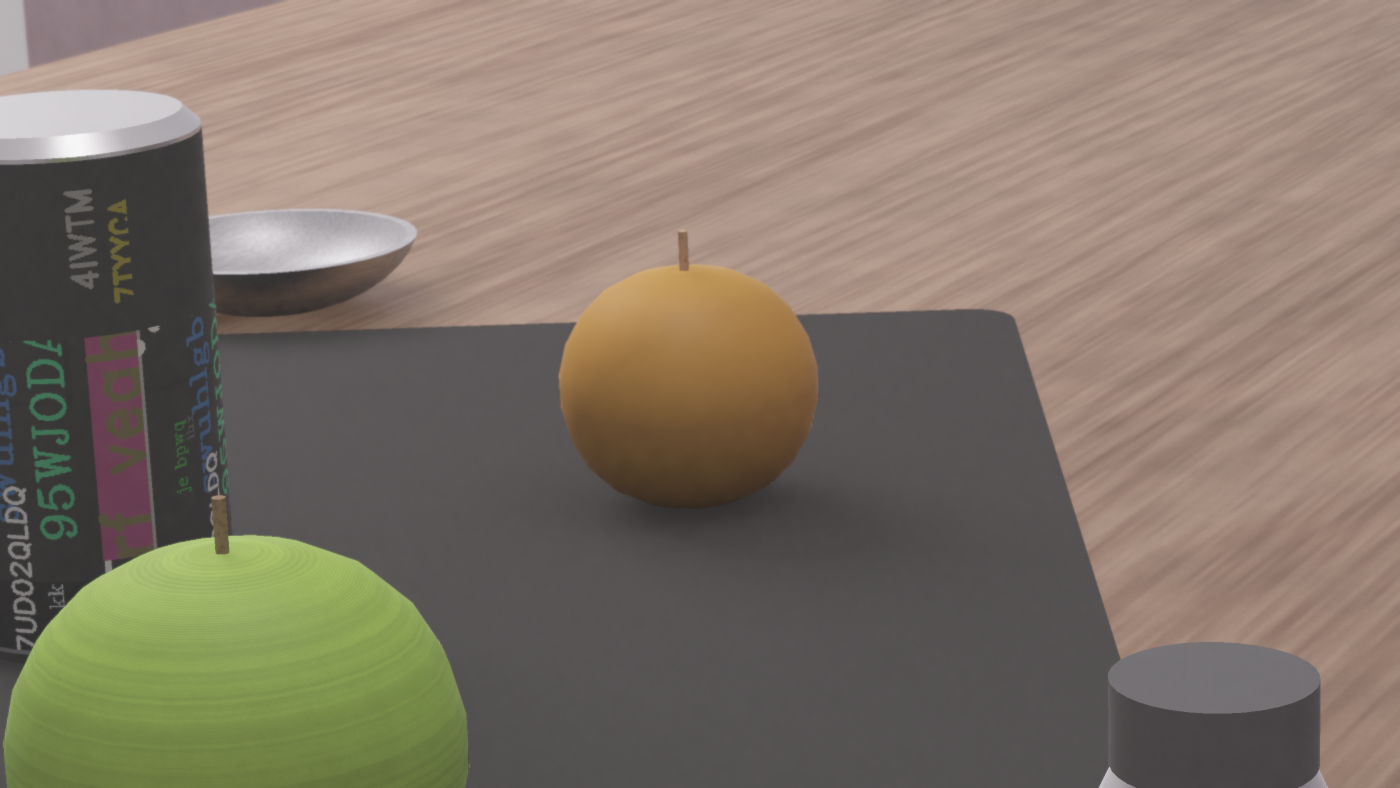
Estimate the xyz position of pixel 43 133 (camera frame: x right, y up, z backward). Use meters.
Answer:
(-0.144, 0.057, -0.780)

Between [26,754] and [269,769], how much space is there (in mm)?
47

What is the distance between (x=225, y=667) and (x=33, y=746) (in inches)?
1.53

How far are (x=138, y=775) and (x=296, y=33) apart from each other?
109.4 cm

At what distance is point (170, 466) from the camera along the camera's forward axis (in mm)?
801

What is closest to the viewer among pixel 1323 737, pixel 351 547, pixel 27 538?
pixel 1323 737

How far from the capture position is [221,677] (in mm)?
603

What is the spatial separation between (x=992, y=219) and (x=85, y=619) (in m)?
0.645

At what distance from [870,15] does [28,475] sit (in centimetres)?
91.4

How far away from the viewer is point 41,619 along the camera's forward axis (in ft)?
2.626

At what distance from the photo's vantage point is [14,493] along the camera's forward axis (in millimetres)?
794

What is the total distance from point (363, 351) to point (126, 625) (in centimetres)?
46.7

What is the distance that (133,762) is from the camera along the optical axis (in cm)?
60.2

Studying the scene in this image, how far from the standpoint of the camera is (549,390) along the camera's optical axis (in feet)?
3.363

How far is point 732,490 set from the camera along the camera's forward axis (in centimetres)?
89.1

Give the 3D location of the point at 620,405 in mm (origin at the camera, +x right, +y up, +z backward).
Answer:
(-20, -3, -878)

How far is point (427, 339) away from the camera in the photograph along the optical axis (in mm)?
1088

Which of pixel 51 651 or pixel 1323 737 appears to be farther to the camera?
pixel 1323 737

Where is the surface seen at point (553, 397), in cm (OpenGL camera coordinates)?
(-4.2, -0.1, -101.7)

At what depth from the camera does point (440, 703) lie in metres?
0.627

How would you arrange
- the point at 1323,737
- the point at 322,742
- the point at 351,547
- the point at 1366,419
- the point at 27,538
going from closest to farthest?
the point at 322,742
the point at 1323,737
the point at 27,538
the point at 351,547
the point at 1366,419

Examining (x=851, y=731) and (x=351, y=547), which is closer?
(x=851, y=731)

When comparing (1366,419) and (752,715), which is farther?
(1366,419)
